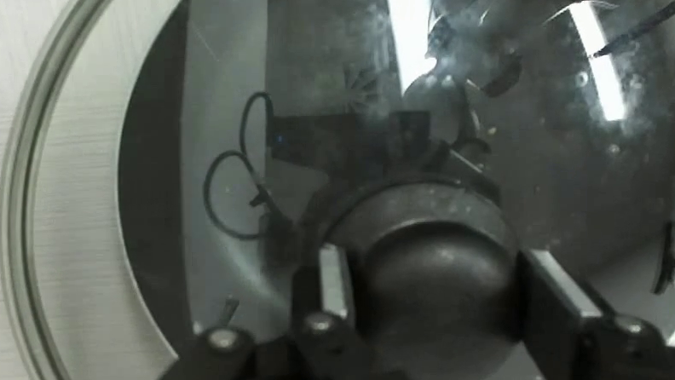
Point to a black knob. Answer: (x=437, y=279)
